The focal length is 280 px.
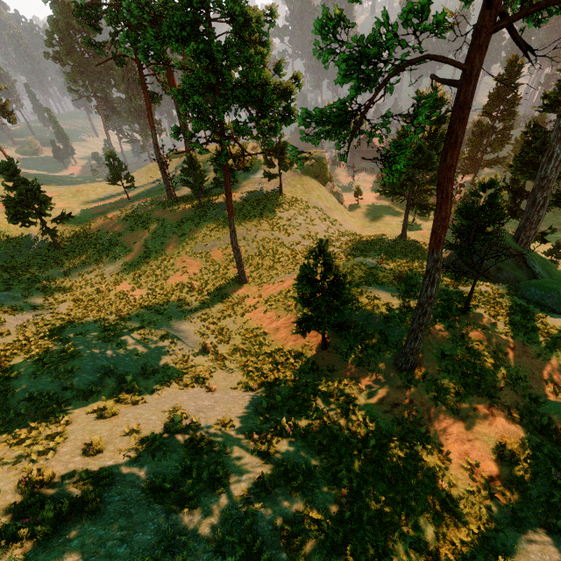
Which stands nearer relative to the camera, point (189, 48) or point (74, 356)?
point (189, 48)

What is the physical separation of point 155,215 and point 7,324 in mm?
18772

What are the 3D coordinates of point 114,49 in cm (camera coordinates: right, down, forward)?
(-4393, -6109, 7419)

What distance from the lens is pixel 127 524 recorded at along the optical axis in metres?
6.15

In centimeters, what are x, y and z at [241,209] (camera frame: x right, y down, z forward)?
(-453, -829, 3256)

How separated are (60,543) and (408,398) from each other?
11.0m

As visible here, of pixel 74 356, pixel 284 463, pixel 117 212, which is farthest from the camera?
pixel 117 212

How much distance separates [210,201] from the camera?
112ft

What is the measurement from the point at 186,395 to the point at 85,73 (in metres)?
89.0

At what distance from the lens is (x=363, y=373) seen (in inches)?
502

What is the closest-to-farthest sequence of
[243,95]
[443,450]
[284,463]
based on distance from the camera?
1. [284,463]
2. [443,450]
3. [243,95]

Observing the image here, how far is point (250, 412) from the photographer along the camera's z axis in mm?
11234

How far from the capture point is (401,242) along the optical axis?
113 ft

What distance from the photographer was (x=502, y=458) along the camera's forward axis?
9.23 m

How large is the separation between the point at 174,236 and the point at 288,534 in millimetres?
26972

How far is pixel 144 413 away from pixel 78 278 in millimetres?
20261

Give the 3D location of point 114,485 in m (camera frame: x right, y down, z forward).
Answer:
(-4.24, 5.22, 7.16)

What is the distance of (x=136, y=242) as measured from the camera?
2880 cm

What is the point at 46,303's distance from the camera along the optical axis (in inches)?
780

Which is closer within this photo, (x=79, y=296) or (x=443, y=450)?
(x=443, y=450)

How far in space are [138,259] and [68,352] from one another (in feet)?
50.8

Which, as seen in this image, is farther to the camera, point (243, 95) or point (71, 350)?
point (243, 95)

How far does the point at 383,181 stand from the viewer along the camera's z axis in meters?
7.70
